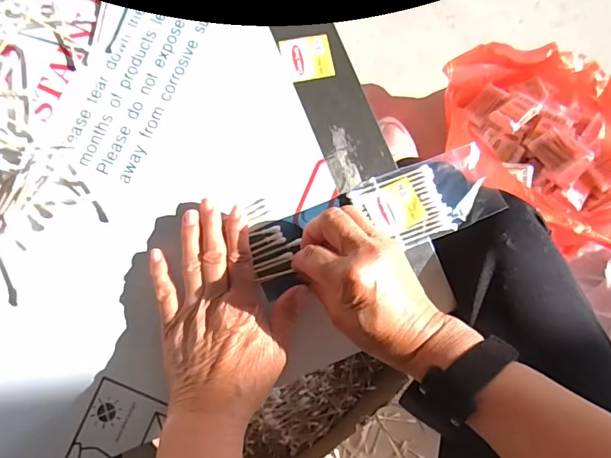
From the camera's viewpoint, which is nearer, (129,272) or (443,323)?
(443,323)

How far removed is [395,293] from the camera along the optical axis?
30.3 cm

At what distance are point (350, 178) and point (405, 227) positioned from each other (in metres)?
0.063

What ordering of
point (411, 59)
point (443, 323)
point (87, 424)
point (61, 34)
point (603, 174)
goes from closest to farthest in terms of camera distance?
point (443, 323) < point (87, 424) < point (61, 34) < point (603, 174) < point (411, 59)

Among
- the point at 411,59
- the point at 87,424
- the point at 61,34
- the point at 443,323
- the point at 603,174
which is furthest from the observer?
the point at 411,59

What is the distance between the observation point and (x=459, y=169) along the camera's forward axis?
38.5cm

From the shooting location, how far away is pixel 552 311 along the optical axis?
0.336m

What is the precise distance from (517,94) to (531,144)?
0.325 feet

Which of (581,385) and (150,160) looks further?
(150,160)

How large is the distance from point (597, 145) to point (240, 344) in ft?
2.461

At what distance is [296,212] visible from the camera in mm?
376

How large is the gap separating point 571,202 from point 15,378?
813 mm

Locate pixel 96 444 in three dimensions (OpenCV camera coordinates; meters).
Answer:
(-0.161, 0.166, 0.342)

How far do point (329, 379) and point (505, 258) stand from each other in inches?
17.12

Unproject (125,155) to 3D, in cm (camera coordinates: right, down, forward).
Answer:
(-15.3, -6.2, 37.5)

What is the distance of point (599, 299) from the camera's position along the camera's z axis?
2.251 feet

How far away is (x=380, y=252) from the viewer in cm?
30.5

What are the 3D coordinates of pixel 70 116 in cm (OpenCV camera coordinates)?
(-20.0, -9.6, 37.6)

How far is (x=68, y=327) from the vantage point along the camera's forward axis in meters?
0.352

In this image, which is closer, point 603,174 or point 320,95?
point 320,95

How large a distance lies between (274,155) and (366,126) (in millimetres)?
85

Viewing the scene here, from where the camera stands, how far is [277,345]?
33.1 centimetres

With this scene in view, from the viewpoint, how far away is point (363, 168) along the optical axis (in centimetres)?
38.2
